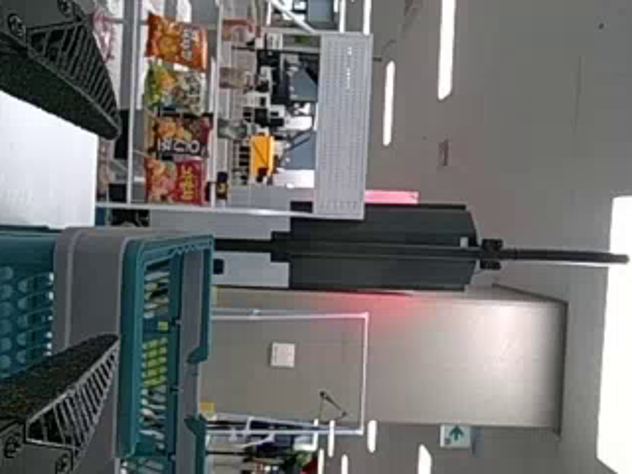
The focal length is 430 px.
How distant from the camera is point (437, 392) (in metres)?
2.374

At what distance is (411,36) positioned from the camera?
569.1 centimetres

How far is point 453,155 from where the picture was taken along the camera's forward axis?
412.1cm

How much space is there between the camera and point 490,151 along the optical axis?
3.409 meters

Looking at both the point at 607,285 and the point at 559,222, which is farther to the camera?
the point at 559,222

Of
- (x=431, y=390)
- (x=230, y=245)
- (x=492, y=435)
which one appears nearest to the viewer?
(x=230, y=245)

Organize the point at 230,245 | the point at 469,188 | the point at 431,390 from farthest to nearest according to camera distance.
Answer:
1. the point at 469,188
2. the point at 431,390
3. the point at 230,245

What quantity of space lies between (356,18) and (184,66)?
17.039ft

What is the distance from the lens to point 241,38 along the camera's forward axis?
1367 millimetres

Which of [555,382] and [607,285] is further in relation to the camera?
[555,382]

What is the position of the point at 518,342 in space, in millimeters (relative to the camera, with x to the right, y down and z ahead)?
(1097, 577, 2404)

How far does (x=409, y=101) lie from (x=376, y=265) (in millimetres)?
4358

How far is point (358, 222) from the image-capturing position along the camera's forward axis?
1653 mm

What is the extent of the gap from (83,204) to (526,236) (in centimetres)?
278.2

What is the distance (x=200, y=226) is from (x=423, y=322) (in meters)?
1.330

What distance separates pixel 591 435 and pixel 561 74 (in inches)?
79.61

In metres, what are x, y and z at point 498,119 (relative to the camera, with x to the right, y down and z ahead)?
(1.383, -0.897, 3.344)

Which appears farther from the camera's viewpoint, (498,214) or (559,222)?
(498,214)

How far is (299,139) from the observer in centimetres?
445.7

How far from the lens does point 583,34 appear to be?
2509 mm

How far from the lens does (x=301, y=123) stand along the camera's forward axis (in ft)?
14.793

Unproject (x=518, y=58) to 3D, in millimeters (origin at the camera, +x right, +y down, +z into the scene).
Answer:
(1447, -1286, 3154)

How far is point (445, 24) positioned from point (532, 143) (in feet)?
7.151
